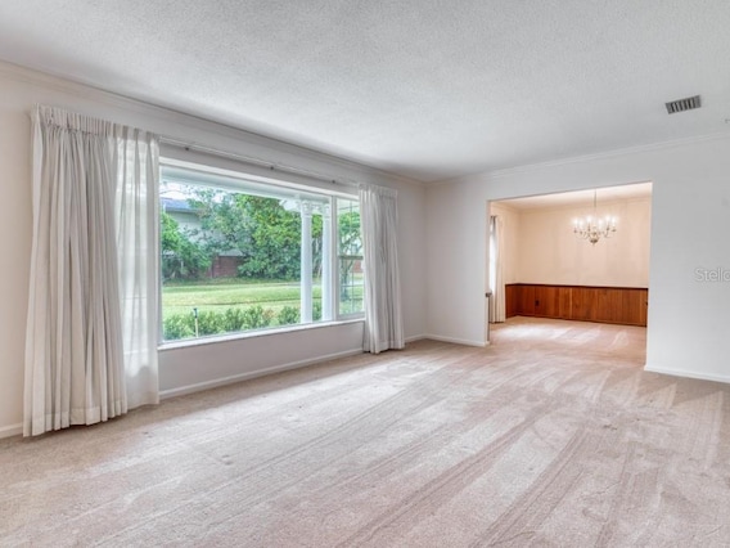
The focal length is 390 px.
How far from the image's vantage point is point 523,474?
2279 millimetres

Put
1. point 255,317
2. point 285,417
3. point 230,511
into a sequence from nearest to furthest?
point 230,511
point 285,417
point 255,317

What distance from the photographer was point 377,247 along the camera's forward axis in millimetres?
5405

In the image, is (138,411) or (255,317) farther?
(255,317)

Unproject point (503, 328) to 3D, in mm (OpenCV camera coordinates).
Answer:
(2699, 1070, 7648)

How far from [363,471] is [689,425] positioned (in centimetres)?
254

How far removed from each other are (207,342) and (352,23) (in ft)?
9.92

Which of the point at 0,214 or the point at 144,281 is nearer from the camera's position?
the point at 0,214

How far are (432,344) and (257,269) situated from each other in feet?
9.76

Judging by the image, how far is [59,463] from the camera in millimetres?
2351

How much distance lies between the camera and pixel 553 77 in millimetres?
2854

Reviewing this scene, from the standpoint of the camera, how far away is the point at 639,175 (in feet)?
14.9

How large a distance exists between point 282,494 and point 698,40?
11.7 feet

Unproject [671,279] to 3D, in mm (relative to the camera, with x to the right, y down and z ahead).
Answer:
(3422, 65, 4392)

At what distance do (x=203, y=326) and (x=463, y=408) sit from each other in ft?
8.75

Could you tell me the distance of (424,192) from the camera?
648 cm

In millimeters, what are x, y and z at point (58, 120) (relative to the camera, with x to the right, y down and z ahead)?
(-2241, -1122, 2809)

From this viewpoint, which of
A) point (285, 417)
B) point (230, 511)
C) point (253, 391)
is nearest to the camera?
point (230, 511)

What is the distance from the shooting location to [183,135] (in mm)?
3579

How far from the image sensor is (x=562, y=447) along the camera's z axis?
8.57ft

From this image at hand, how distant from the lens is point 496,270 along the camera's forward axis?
28.3 ft

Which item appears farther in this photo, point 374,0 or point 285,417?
point 285,417

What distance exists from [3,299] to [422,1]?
3.32 m
